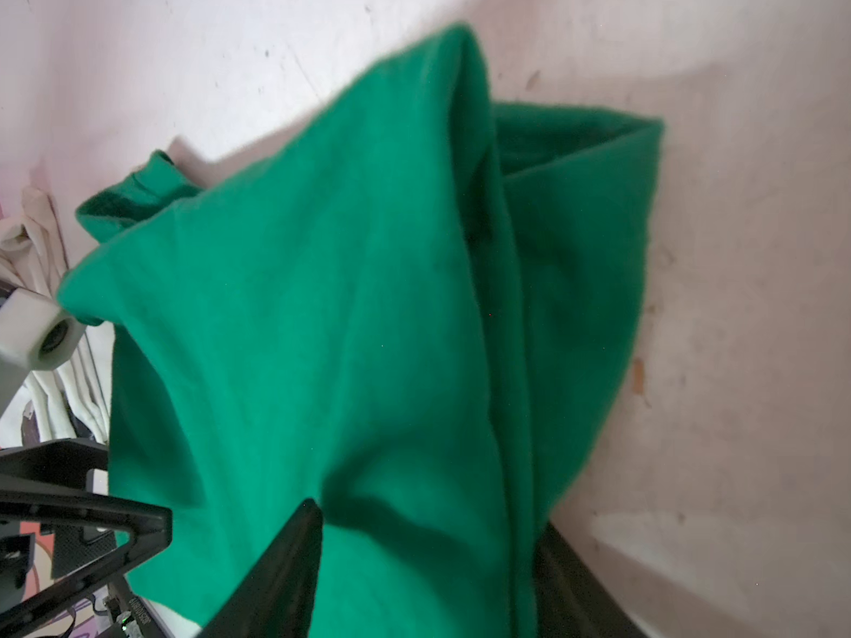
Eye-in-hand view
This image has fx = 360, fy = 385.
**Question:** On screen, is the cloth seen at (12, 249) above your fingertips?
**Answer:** yes

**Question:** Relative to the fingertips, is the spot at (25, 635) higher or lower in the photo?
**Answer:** lower

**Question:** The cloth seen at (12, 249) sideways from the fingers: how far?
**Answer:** left 13 inches

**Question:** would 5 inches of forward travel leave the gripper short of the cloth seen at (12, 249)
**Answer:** yes

